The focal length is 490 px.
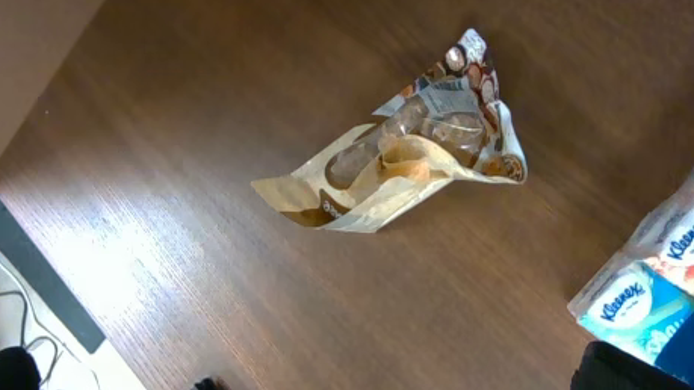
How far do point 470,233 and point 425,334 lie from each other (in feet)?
0.293

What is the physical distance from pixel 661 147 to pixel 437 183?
158 mm

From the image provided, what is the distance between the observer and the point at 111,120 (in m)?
0.503

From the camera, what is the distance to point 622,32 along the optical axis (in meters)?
0.367

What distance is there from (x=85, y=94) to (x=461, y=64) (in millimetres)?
391

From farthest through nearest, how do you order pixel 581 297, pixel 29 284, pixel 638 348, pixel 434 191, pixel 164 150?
pixel 29 284
pixel 164 150
pixel 434 191
pixel 581 297
pixel 638 348

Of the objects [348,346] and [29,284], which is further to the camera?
[29,284]

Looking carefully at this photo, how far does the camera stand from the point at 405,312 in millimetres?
402

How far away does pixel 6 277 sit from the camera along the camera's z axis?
1.739 meters

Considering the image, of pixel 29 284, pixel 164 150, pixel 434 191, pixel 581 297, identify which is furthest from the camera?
pixel 29 284

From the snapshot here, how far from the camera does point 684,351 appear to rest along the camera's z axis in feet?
0.966

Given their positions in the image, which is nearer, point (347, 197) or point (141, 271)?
point (347, 197)

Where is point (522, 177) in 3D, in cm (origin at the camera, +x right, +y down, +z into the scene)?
(11.2, -1.1, 31.9)

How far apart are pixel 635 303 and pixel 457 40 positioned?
9.15 inches

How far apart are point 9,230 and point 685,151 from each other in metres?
2.035

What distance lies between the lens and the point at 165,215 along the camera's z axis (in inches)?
18.79

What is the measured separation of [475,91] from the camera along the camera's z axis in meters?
0.377

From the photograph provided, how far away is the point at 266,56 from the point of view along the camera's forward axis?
453 mm

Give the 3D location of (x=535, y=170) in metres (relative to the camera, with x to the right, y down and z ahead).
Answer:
(0.144, -0.019, 0.379)

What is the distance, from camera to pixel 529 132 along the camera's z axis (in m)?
0.382

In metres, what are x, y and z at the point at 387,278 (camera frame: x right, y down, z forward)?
(0.033, 0.069, 0.408)

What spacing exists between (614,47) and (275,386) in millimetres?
387

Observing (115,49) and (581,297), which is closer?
(581,297)
